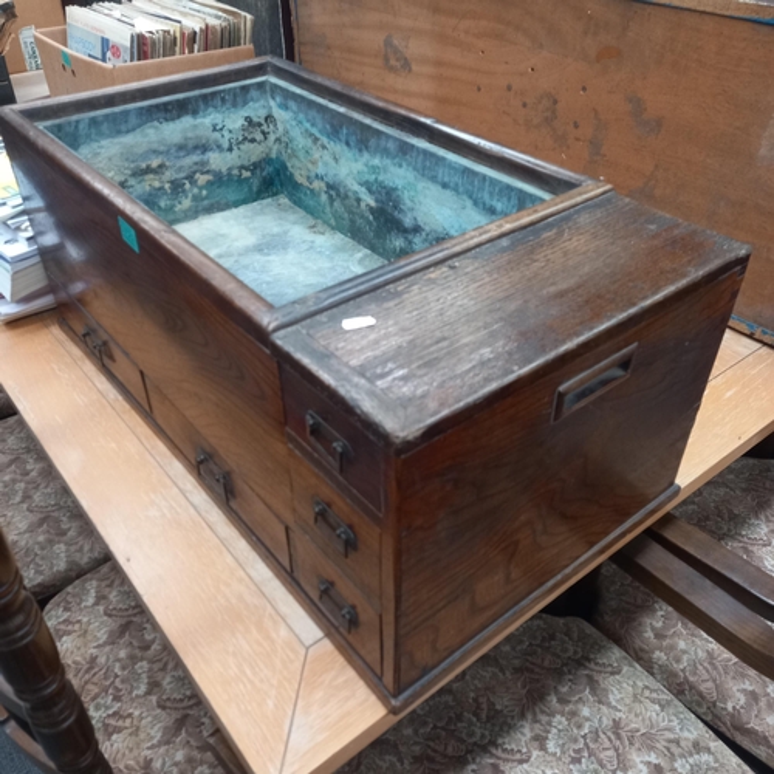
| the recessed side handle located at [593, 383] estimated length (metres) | 0.10 |
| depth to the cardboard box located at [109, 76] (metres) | 1.71 |
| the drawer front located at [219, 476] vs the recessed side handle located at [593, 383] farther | drawer front |
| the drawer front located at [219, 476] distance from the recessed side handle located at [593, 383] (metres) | 0.44 |
